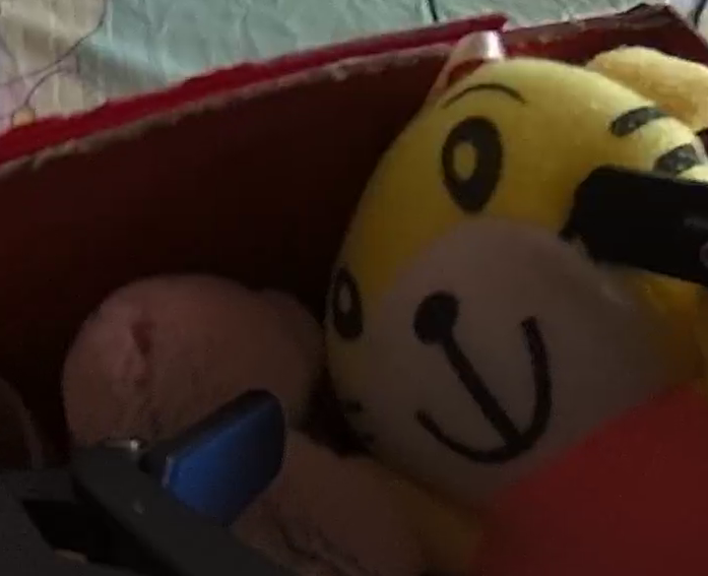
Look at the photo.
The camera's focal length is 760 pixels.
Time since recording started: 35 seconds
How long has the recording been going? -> It has been going for 35 seconds.
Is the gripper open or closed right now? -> It looks open.
How far is the box at <105, 150> from where the picture was taken, in cm? Roughly is fine. Just the number. -> 17
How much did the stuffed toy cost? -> Can't tell from the photo.
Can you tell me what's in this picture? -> A yellow plush toy with a smiling face lies in a red box beside a dim pinkish-brown soft-looking object, with dark gripper parts, one bearing a blue pad, reaching in from the edges.
